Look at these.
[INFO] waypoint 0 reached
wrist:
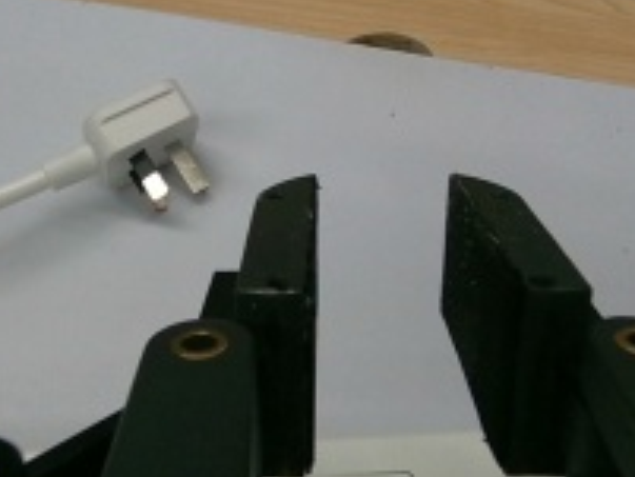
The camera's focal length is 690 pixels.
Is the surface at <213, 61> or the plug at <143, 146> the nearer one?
the plug at <143, 146>
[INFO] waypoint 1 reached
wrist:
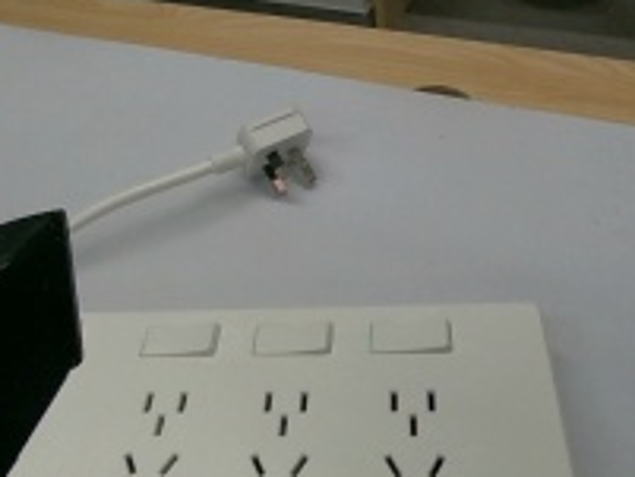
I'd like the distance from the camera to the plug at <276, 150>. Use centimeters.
approximately 34.8 centimetres
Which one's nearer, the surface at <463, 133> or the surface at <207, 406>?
the surface at <207, 406>
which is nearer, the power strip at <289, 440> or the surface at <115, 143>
the power strip at <289, 440>
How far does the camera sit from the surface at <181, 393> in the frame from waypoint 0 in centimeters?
approximately 6.5 centimetres
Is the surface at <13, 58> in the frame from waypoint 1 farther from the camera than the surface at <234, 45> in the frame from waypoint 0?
yes
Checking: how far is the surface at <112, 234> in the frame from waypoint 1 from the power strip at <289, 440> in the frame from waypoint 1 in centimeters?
approximately 16.8 centimetres
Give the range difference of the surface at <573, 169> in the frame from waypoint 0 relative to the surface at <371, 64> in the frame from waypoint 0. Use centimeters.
approximately -4.6 centimetres
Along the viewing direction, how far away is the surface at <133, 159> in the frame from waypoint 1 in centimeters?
approximately 39.9 centimetres
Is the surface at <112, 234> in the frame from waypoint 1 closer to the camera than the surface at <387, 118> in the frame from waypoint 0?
no
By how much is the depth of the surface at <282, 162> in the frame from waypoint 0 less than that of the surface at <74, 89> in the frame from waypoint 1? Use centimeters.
21.0 centimetres
